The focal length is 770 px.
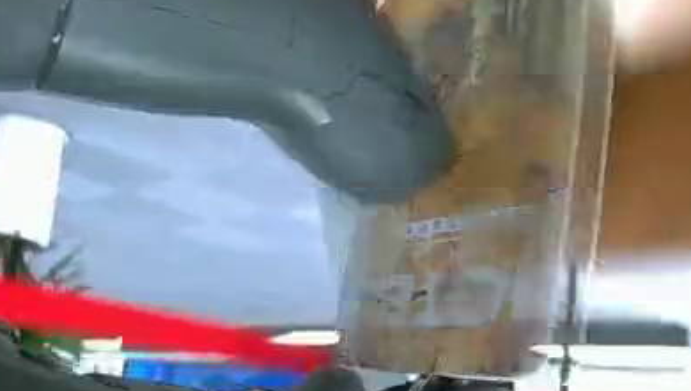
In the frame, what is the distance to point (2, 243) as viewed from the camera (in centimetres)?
296.9

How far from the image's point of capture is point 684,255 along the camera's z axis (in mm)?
190

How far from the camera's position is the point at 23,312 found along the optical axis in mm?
953

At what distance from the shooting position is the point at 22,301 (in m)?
0.96

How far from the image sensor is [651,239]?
19.8cm

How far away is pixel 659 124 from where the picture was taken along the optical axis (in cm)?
20.7

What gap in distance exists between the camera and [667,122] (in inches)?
8.12
